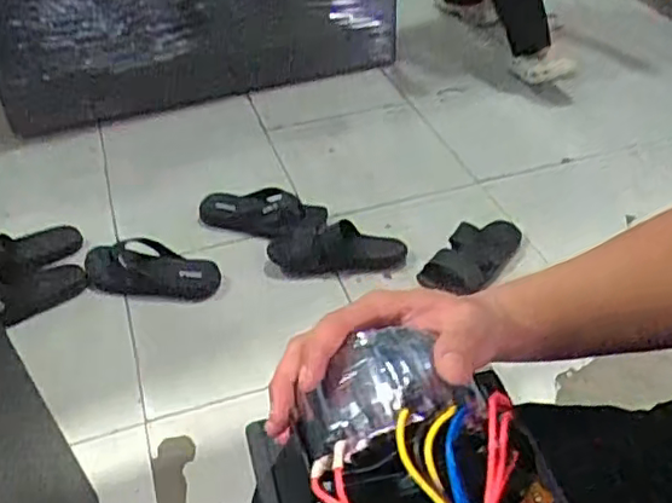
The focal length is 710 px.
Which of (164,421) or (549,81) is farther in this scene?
(549,81)

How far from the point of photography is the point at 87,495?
0.905 meters

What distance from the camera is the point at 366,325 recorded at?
1.348ft

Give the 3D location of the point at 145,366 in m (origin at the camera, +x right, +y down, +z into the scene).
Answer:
(-0.335, 0.203, 1.248)

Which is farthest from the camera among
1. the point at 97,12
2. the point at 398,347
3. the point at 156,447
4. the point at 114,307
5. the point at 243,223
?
the point at 97,12

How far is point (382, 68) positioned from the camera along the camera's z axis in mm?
1946

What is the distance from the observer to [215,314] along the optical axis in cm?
132.4

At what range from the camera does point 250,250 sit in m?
1.424

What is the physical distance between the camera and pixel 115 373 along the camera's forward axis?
1.232m

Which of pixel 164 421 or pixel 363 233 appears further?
pixel 363 233

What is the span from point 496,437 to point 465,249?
41.14 inches

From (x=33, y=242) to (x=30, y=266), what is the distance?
0.268ft

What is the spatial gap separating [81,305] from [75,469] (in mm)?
474

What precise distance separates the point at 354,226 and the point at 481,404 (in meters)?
1.074

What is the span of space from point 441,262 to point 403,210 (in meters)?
0.173

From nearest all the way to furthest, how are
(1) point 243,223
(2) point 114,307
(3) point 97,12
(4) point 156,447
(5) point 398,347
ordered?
(5) point 398,347, (4) point 156,447, (2) point 114,307, (1) point 243,223, (3) point 97,12

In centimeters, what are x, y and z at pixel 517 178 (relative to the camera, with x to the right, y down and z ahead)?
(40.6, -16.3, 158.3)

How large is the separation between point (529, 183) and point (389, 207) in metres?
0.327

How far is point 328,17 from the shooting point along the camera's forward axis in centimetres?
193.8

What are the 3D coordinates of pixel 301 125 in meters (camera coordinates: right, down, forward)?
(-0.088, -0.321, 1.803)

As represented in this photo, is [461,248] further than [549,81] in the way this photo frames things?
No

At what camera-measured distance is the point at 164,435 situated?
3.668 ft

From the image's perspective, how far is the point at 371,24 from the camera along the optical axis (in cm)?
197.5
